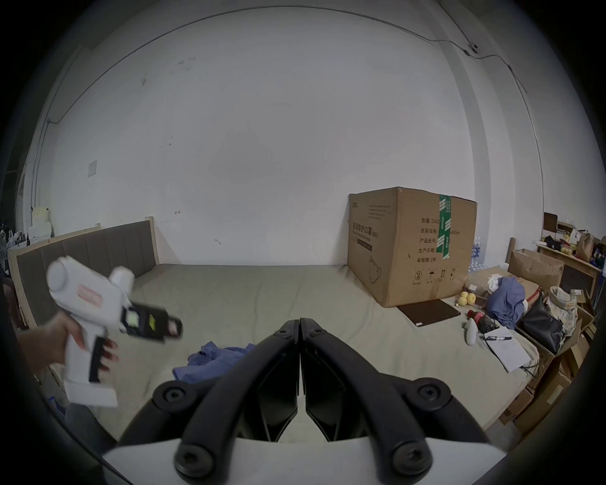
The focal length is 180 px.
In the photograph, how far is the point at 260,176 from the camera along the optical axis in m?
1.101

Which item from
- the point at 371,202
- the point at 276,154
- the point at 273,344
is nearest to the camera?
the point at 273,344

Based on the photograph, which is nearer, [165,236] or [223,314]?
[223,314]

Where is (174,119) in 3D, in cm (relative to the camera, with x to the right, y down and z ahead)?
(-100.0, -95.7, 93.4)

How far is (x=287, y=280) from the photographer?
96.1 cm

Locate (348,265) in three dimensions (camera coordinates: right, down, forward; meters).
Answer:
(0.315, 0.152, 1.209)

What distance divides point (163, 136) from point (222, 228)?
93.2cm

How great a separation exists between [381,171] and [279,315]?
3.712 ft

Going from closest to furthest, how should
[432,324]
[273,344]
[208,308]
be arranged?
[273,344], [432,324], [208,308]

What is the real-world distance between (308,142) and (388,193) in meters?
0.693

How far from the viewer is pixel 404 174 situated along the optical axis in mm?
1151

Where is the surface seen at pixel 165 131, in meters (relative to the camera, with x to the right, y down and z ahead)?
(-1.074, -0.867, 0.948)

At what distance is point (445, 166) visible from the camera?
3.778 ft

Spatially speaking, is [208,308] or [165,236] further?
[165,236]

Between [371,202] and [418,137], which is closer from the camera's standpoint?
[371,202]

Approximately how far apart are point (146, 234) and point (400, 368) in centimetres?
161.4

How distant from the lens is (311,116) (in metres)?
1.031

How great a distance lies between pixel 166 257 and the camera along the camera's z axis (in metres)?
1.152

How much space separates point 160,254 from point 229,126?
1.102m

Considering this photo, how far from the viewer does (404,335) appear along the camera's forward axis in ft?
1.601

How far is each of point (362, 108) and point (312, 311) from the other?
135.8cm

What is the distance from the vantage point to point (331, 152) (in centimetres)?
109.5

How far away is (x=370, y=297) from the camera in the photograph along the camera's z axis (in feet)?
2.508
